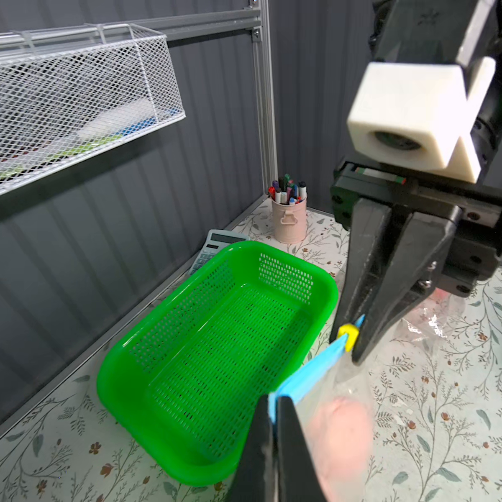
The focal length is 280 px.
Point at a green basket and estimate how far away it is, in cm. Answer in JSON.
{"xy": [216, 347], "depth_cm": 53.9}
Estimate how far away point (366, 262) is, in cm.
14.5
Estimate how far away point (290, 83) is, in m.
0.762
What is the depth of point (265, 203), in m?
0.914
